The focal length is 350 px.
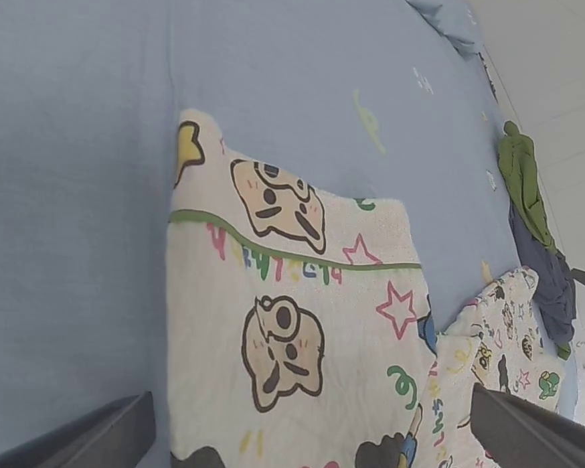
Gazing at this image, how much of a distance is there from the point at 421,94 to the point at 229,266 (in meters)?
0.350

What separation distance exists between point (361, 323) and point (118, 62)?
153mm

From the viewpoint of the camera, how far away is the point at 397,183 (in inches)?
9.65

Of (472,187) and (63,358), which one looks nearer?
(63,358)

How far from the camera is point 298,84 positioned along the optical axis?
193 millimetres

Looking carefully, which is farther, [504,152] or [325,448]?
[504,152]

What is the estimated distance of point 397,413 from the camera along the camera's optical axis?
14.7 centimetres

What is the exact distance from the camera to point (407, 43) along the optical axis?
1.311 feet

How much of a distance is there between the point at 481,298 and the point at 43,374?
0.319 meters

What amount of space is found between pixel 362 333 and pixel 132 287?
0.354ft

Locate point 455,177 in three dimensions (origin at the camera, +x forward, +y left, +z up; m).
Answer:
(0.358, -0.180, 0.062)

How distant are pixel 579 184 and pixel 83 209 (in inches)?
45.18

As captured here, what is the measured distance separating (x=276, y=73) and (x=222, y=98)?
50 millimetres

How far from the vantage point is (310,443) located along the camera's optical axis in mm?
120

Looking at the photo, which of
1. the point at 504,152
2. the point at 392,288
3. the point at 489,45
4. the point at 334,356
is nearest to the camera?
the point at 334,356

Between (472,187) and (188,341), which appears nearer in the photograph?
(188,341)

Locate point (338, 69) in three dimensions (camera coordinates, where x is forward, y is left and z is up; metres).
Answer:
(0.236, -0.032, 0.119)

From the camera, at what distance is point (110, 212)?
3.90 inches

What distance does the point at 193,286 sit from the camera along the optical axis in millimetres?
99

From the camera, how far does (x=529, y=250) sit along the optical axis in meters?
0.528

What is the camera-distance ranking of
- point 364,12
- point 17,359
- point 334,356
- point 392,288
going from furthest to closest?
point 364,12, point 392,288, point 334,356, point 17,359

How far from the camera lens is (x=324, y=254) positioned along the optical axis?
157mm

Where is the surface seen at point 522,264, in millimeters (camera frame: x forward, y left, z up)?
(500, -376, -51)
